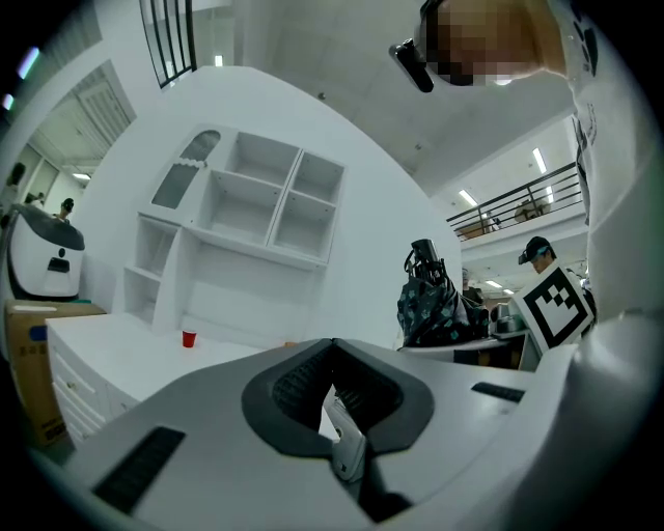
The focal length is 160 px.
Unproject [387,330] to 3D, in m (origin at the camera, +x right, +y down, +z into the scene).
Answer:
(0.429, 0.504, 1.095)

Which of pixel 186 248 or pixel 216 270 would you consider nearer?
pixel 186 248

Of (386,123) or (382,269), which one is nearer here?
(382,269)

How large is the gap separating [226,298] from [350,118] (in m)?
5.014

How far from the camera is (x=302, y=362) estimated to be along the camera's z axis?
7.5 cm

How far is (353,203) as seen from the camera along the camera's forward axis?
1.173 meters

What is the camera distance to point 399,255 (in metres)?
1.248

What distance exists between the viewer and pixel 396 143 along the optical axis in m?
3.790

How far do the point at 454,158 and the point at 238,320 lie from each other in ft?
18.834

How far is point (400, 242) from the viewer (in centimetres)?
127.8

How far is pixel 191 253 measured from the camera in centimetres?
69.5

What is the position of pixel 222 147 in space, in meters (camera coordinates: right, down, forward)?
(-0.613, -0.660, 0.662)

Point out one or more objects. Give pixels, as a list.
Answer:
- red cup (189, 339)

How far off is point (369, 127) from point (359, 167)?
378.9 centimetres

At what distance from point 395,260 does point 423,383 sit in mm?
1271

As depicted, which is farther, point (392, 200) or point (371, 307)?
point (392, 200)

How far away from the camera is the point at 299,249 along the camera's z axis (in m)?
0.982

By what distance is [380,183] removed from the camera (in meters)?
1.327
